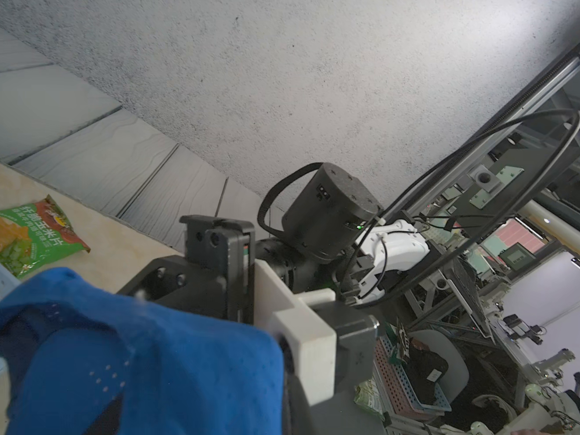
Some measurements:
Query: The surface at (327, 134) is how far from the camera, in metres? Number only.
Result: 0.67
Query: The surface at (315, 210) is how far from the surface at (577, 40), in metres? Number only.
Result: 0.77
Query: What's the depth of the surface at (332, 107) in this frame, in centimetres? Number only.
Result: 64
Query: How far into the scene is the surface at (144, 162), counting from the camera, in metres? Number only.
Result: 0.62
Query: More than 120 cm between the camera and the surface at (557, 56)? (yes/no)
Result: No.
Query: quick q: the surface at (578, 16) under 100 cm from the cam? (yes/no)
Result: Yes.
